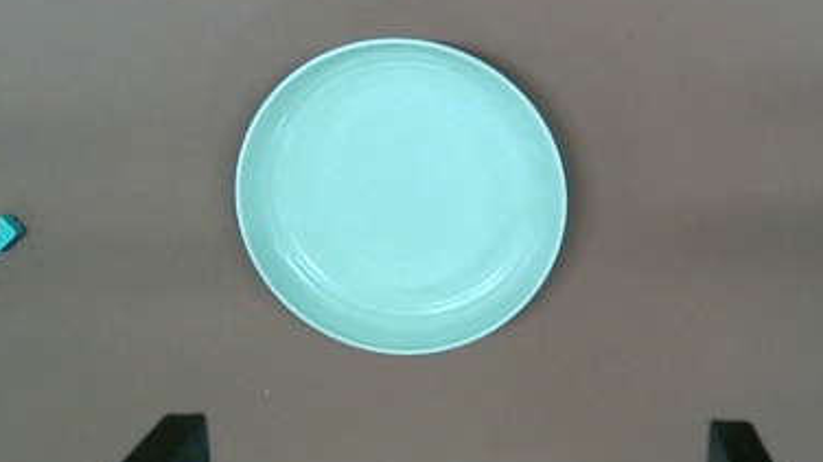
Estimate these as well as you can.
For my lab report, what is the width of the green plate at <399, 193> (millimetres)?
200 millimetres
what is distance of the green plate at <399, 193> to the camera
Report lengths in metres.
0.528 metres
